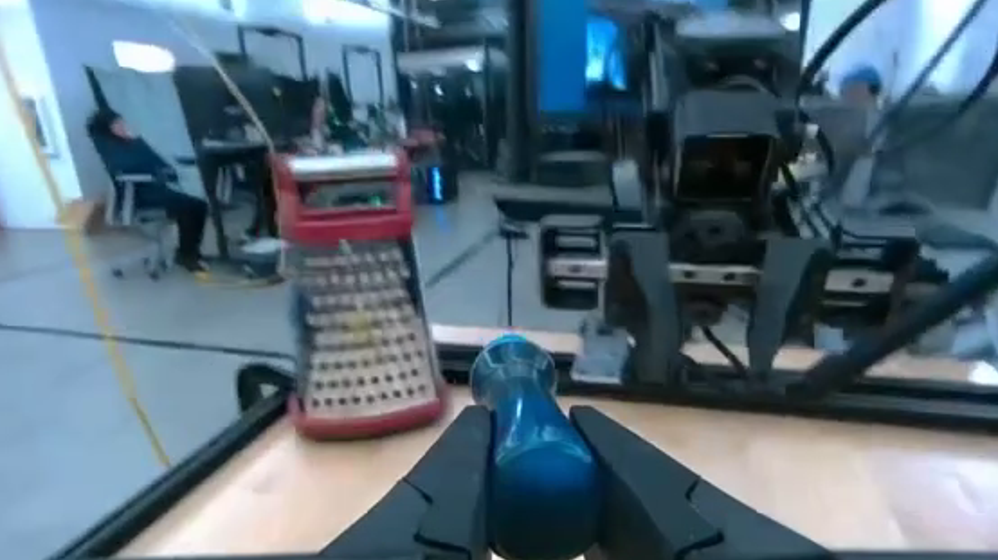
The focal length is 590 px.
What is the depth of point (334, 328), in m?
0.522
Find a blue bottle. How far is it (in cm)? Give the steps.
Position in the image: (546, 472)
Edges: (492, 455), (585, 443)
Span in pixels = sqrt((585 - 492)^2 + (455 - 443)^2) = 94 px
Real span: about 1.4 cm
Depth = focal length * real span / span in pixels = 590 * 1.4 / 94 = 8.8 cm
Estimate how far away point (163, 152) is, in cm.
451.2
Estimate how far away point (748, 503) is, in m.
0.438
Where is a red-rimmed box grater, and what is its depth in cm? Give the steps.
Position in the image: (370, 388)
Edges: (350, 155), (369, 437)
Span in pixels = sqrt((369 - 350)^2 + (437 - 155)^2) = 283 px
Real span: about 25.4 cm
Depth = focal length * real span / span in pixels = 590 * 25.4 / 283 = 53.0 cm
